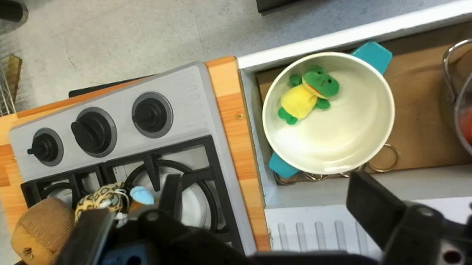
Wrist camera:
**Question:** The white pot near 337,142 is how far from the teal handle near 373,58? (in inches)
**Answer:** About 4.1 in, straight-line.

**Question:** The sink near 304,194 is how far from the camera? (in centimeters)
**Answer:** It's 34.1 cm away.

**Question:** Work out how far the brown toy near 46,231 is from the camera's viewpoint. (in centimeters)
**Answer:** Close to 32.1 cm.

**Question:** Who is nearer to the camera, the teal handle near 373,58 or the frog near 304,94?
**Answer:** The closer one is the teal handle.

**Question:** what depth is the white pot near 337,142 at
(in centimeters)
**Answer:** I'd estimate 36.0 cm.

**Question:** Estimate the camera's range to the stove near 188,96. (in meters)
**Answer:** Close to 0.313 m.

